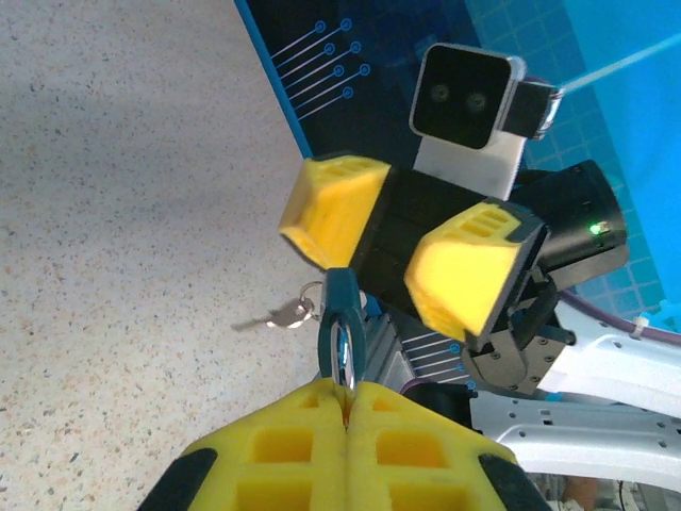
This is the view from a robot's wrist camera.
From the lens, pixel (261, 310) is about 41.8 cm away.
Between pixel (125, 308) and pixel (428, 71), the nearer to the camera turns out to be pixel (428, 71).
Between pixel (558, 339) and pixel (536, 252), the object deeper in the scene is pixel (558, 339).
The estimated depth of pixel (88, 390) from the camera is 24.4 cm.
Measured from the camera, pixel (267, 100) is 60.1 cm away.
